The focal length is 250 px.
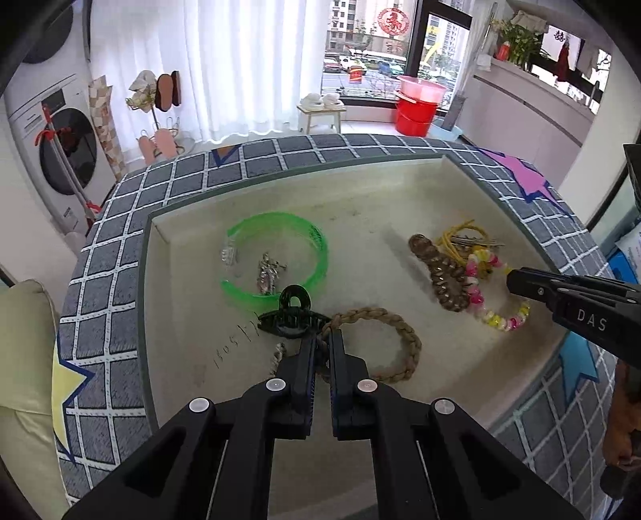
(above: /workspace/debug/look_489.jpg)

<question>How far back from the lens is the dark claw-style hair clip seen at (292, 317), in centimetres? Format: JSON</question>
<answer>{"result_cm": 13.0}</answer>
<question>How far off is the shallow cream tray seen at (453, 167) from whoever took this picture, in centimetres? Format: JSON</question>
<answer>{"result_cm": 21.7}</answer>
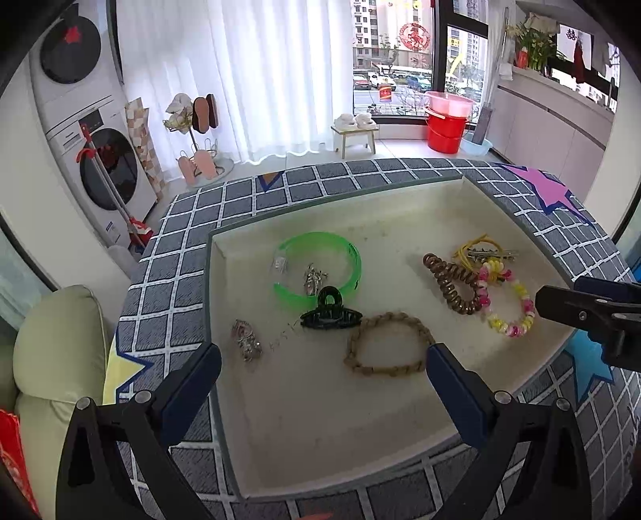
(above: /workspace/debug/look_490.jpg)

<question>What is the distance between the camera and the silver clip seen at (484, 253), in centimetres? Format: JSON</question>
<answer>{"result_cm": 19.6}</answer>
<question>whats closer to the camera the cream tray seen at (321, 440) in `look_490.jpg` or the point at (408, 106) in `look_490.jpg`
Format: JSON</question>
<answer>{"result": "cream tray seen at (321, 440) in `look_490.jpg`"}</answer>
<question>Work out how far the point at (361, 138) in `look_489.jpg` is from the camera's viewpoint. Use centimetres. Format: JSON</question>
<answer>{"result_cm": 28.7}</answer>
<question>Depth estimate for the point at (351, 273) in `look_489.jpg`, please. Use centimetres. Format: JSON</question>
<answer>{"result_cm": 16.3}</answer>
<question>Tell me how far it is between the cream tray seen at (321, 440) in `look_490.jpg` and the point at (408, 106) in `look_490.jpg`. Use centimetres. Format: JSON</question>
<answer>{"result_cm": 213.1}</answer>
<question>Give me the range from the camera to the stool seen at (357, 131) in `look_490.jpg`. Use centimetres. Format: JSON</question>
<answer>{"result_cm": 138.7}</answer>
